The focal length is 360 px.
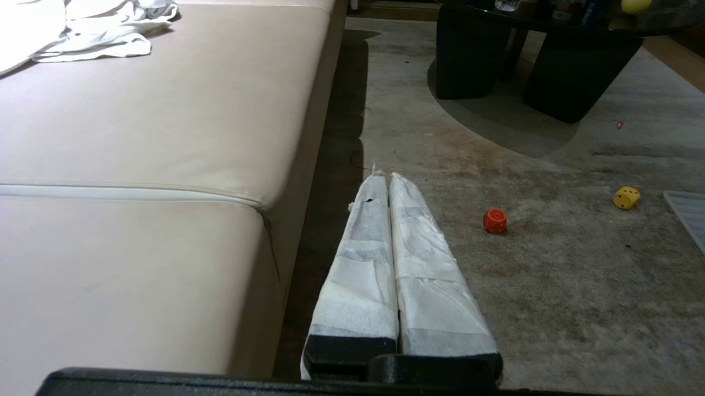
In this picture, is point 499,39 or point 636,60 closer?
point 499,39

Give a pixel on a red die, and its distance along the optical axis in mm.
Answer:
(495, 220), 965 mm

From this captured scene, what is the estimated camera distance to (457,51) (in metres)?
1.321

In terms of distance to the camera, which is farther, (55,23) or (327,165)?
(327,165)

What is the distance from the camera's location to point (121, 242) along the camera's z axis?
1.313 feet

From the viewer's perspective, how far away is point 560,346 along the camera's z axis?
2.554 ft

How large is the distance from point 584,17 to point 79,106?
1.214 metres

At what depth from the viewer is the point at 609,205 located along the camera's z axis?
108.0 cm

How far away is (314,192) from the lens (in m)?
1.084

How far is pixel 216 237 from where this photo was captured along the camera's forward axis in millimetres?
410

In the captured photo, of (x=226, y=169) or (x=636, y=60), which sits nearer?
(x=226, y=169)

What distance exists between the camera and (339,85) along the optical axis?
154.1cm

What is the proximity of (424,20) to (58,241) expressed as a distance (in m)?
2.209

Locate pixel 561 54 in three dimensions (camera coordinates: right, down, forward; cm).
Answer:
(75.1, -54.4, 127.9)

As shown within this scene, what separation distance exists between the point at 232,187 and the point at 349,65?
138.6 centimetres

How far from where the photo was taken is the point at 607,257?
945 millimetres

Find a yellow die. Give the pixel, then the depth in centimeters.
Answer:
[625, 198], 104.8 centimeters

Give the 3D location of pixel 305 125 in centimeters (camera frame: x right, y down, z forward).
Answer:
(-8.4, -14.1, 63.3)

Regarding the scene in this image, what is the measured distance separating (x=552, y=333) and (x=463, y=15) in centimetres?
103.1
